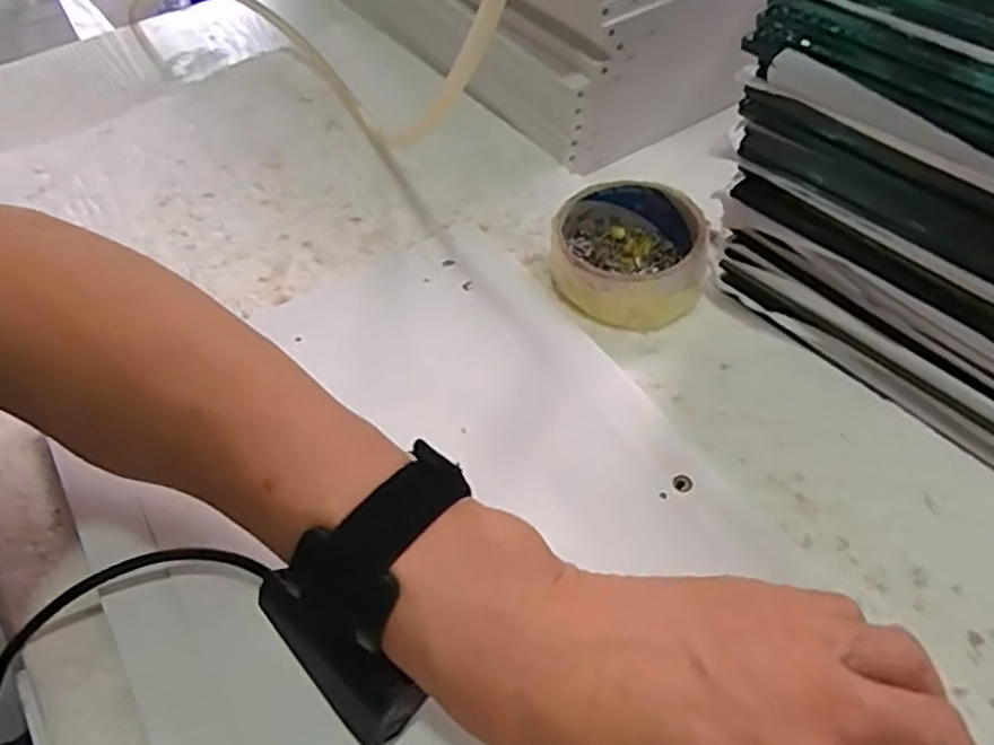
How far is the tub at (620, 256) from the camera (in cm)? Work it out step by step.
Edge pixels: (549, 256), (707, 256)
True span ≈ 8.9 cm
Span in pixels = 707 − 549 = 158 px
Focal length ≈ 760 px
Depth = focal length × true span / span in pixels = 760 × 8.9 / 158 = 42.8 cm
